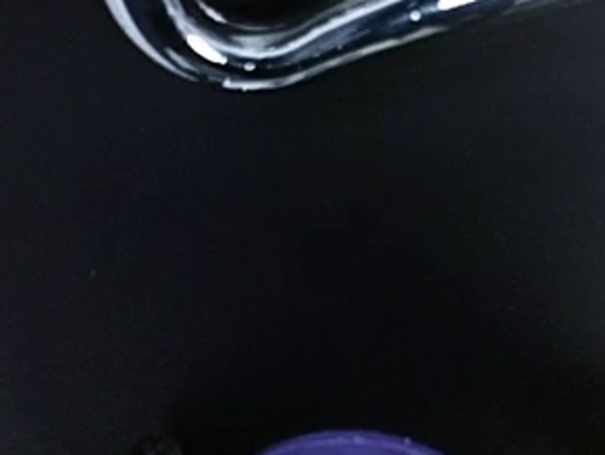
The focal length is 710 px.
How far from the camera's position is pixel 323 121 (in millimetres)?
93

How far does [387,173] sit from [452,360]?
0.090 ft

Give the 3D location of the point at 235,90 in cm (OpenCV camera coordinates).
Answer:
(-0.8, -1.7, 8.7)

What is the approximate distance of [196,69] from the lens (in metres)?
0.084

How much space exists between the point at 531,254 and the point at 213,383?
0.160 ft

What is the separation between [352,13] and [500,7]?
1.8cm

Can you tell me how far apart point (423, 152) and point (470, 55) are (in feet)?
0.047

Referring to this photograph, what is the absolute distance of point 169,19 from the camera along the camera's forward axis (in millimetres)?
80

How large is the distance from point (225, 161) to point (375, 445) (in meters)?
0.045

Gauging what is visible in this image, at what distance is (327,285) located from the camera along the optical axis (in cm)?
9.7

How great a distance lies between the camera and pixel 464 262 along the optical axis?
0.306 ft

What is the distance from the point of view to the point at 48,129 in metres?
0.101

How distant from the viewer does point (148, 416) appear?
0.105 metres

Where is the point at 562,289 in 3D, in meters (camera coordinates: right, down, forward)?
(0.035, 0.009, 0.092)

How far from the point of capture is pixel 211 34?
0.082m

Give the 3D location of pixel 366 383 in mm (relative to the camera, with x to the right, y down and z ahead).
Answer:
(9, 22, 99)

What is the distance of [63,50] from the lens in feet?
0.323
